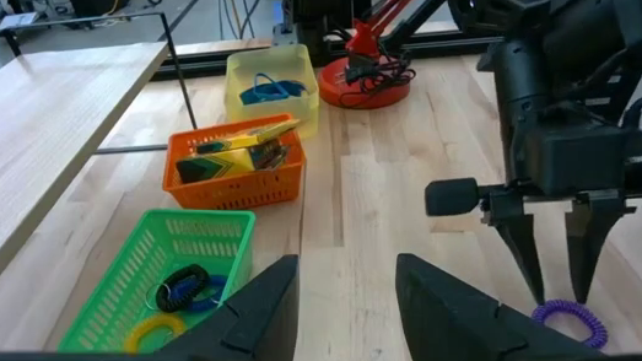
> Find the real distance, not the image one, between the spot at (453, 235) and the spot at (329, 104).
31.0 cm
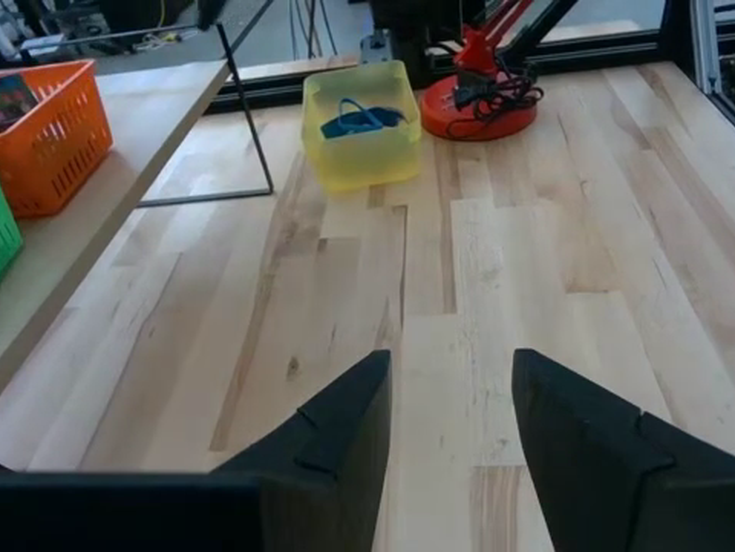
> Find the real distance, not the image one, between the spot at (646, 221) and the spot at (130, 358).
46.6 cm
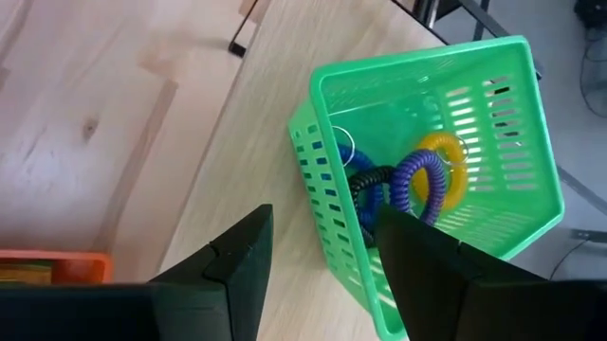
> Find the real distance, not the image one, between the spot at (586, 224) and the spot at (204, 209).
309.0 cm
